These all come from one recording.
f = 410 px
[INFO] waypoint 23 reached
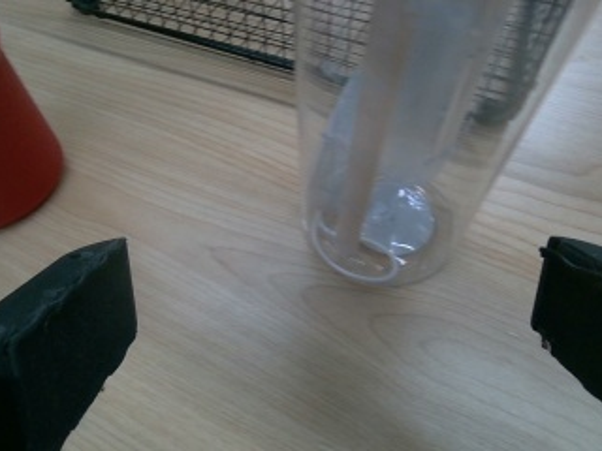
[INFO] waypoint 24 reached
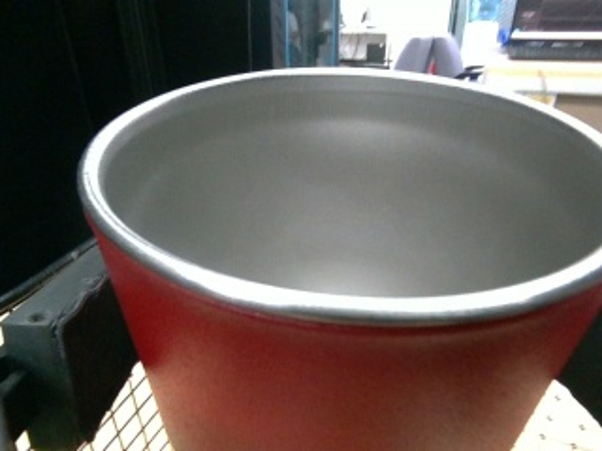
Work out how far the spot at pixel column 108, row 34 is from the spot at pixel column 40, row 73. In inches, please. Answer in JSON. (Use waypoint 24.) {"answer_in": 9.5}
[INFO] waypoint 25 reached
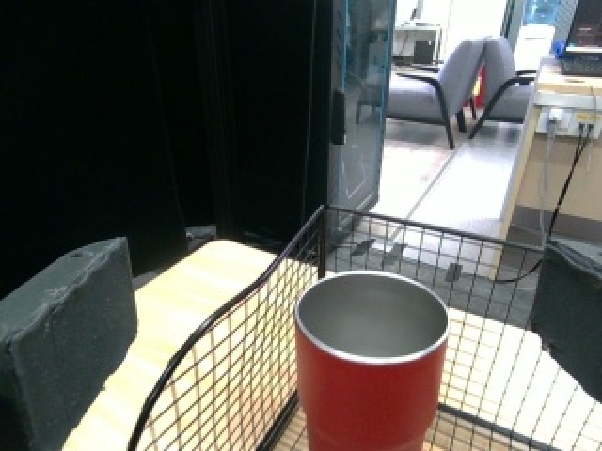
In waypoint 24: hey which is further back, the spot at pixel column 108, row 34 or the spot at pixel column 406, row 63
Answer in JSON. {"answer": "spot at pixel column 406, row 63"}
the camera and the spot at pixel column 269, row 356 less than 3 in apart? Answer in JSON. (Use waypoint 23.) {"answer": false}
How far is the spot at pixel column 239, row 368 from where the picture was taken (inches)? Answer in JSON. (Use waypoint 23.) {"answer_in": 6.0}
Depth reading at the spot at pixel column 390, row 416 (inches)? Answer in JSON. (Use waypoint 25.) {"answer_in": 7.9}
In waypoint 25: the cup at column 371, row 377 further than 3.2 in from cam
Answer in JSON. {"answer": true}
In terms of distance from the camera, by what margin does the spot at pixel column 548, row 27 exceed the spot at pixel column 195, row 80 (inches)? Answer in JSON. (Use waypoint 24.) {"answer_in": 8.9}
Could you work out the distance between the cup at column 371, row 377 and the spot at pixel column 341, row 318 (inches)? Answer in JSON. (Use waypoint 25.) {"answer_in": 3.0}
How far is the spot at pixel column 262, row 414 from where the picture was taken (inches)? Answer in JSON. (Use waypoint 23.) {"answer_in": 5.7}
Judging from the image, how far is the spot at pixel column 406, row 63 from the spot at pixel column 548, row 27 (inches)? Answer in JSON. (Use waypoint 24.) {"answer_in": 64.8}
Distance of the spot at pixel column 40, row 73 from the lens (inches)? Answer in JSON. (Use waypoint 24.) {"answer_in": 39.5}
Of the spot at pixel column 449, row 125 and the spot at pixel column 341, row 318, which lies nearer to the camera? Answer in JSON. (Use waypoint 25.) {"answer": "spot at pixel column 341, row 318"}
